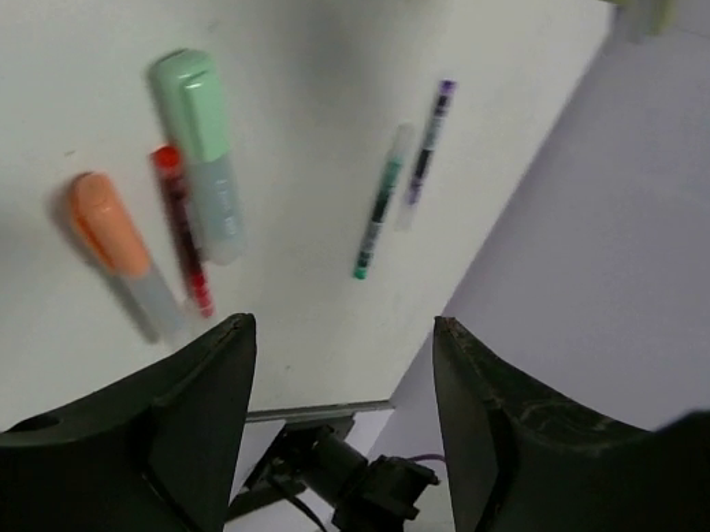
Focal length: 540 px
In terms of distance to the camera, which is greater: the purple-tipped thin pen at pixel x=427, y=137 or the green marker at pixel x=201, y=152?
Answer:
The purple-tipped thin pen, I'd say.
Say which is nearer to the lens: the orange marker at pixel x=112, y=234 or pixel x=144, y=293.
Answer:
That would be the orange marker at pixel x=112, y=234.
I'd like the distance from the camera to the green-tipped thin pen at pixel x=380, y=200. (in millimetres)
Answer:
It's about 436mm away.
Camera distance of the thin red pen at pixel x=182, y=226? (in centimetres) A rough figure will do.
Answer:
I'd estimate 26cm.
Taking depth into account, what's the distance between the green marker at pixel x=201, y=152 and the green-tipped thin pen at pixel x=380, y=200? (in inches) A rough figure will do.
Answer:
Best guess: 9in.
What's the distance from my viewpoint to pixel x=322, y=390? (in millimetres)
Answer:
Approximately 558mm.
